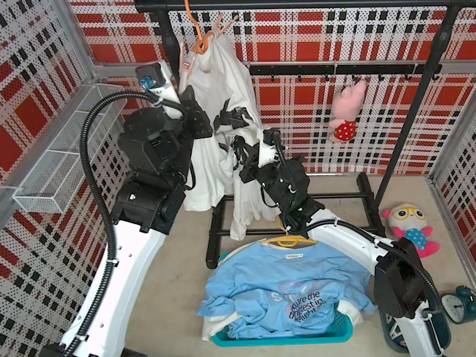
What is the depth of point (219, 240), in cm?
103.0
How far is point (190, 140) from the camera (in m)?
0.510
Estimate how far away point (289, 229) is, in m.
0.667
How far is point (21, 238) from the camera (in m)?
0.675
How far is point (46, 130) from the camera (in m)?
0.748
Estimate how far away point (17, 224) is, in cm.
66.4
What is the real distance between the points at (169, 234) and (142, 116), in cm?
17.4
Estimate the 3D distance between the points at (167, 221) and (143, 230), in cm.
3.7
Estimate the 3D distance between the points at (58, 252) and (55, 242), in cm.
2.8
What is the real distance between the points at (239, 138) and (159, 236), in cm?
38.1
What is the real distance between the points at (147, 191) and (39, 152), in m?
0.445
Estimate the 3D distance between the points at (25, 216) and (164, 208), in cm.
47.6
